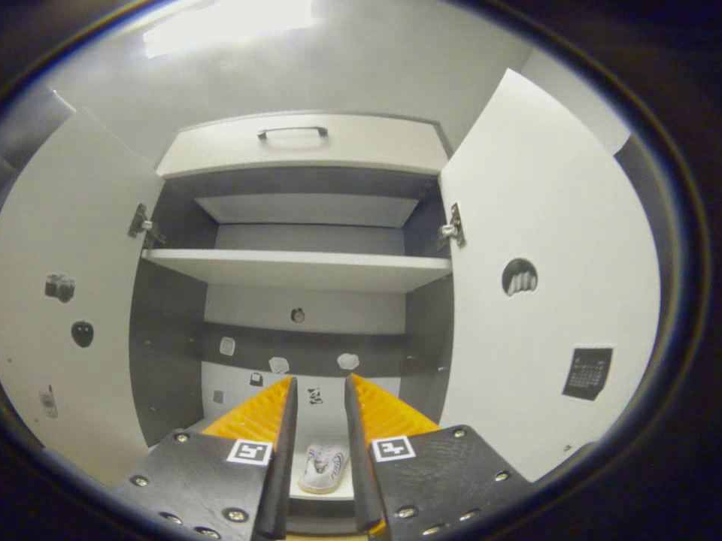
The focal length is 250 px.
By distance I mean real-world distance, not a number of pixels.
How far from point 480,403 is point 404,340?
0.344m

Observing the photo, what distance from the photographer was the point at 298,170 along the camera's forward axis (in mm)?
314

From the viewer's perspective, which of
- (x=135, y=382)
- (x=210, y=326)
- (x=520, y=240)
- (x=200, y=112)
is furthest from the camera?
(x=200, y=112)

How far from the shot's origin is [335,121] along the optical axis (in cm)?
33.5

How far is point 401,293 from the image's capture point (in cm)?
55.1

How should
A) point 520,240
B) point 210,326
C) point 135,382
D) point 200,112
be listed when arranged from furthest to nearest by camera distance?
point 200,112
point 210,326
point 135,382
point 520,240

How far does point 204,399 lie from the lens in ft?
1.405

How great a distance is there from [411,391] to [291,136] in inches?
22.37

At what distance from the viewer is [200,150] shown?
0.948 ft

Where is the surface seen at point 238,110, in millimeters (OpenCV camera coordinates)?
(-673, -1124, 1018)

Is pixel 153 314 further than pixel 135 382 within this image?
Yes

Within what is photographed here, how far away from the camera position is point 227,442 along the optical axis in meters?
0.054

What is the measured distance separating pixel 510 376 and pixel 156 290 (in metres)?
0.508

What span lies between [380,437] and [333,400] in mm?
484

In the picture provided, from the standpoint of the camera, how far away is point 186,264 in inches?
12.57

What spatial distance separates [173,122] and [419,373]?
1.914m

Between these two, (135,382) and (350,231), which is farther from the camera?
(350,231)

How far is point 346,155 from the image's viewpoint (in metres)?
0.310

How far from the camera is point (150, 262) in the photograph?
0.928 ft

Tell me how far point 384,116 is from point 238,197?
0.330 metres

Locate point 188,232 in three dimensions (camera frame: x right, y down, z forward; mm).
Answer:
(-346, -92, 393)

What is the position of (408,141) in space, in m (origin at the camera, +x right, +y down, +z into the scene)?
(0.087, -0.234, 0.336)
